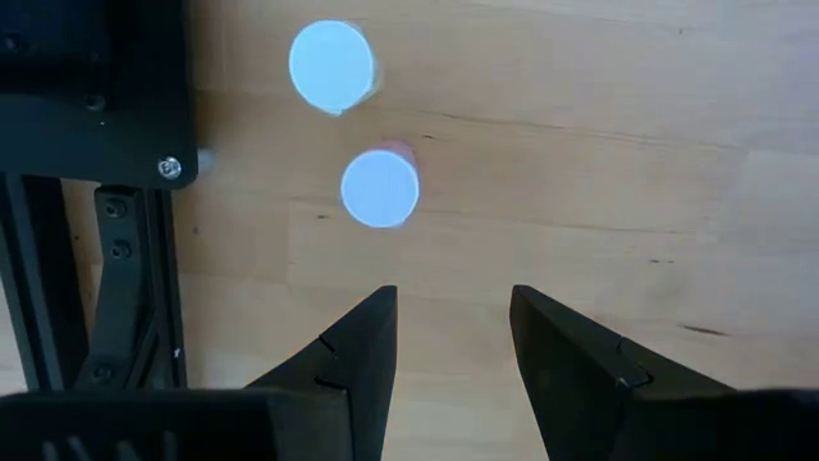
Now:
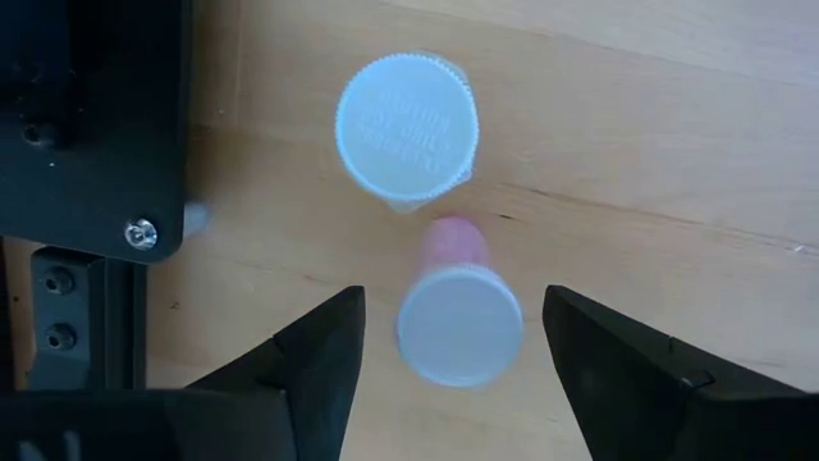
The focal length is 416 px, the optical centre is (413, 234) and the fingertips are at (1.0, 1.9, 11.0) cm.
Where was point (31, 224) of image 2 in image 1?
[94, 166]
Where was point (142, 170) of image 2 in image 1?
[166, 121]
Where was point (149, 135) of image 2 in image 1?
[167, 95]
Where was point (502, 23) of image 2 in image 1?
out of view
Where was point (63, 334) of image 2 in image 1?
[121, 247]
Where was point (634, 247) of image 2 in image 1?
[523, 151]
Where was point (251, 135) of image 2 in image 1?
[236, 93]
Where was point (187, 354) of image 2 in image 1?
[209, 268]
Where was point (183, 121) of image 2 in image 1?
[190, 83]
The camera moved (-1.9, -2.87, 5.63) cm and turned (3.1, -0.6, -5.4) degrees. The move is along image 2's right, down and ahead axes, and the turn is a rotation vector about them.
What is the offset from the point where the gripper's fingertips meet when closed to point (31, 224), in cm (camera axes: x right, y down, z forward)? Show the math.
Same point in image 1: (94, 166)
Lens distortion: small
With the camera's turn undone = (94, 166) rotated by (-3.1, 0.6, 5.4) degrees = (110, 160)
Disparity in x = 110 - 31 = 79 px
Pixels from centre = 110 - 413 = -303 px
Depth = (focal length * move right - pixels from centre * move ahead) / disparity = (416 * (-1.9) - (-303) * 5.63) / 79 = (-790.4 - (-1705.89)) / 79 = 915.49 / 79 = 11.6 cm
Right of the camera = (x - centre x) * depth / focal length = (31 - 413) * 11.6 / 416 = -10.7 cm
Down from the camera = (y - centre y) * depth / focal length = (224 - 234) * 11.6 / 416 = -0.3 cm
From the fingertips = (right, down, depth) - fingertips = (-10.7, -0.3, 11.6) - (1.0, 1.9, 11.0) = (-11.7, -2.2, 0.6) cm
Between the fingers? no
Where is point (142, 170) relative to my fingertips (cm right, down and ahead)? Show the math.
Same point in image 1: (166, 121)
Lens distortion: small
With the camera's turn undone = (166, 121) rotated by (-3.1, 0.6, 5.4) degrees = (186, 123)
Disparity in y = 123 - 170 = -47 px
Pixels from centre = 123 - 234 = -111 px
Depth = (focal length * move down - pixels from centre * move ahead) / disparity = (416 * (-2.87) - (-111) * 5.63) / (-47) = (-1193.92 - (-624.93)) / (-47) = -568.99 / (-47) = 12.1 cm
Right of the camera = (x - centre x) * depth / focal length = (142 - 413) * 12.1 / 416 = -7.9 cm
Down from the camera = (y - centre y) * depth / focal length = (170 - 234) * 12.1 / 416 = -1.9 cm
From the fingertips = (right, down, depth) - fingertips = (-7.9, -1.9, 12.1) - (1.0, 1.9, 11.0) = (-8.9, -3.8, 1.1) cm
Between the fingers? no
